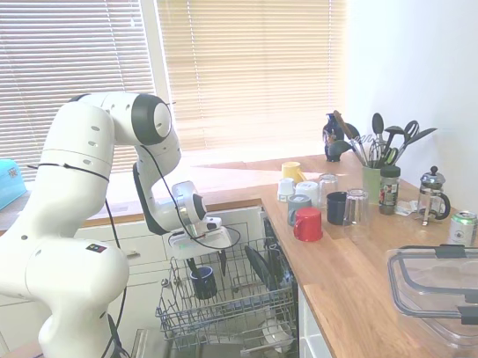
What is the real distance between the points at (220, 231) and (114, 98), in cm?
57.2
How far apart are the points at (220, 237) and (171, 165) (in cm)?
36.0
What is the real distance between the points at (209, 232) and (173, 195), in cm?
16.7
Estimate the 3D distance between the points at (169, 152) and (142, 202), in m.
0.194
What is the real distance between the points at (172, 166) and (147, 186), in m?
0.095
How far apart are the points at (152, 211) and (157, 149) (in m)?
0.231
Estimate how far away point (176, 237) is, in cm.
117.2
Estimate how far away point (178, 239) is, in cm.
116.0
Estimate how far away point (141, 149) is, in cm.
82.4
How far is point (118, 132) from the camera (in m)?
0.681
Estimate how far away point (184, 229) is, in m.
1.135
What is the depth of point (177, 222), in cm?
102.4
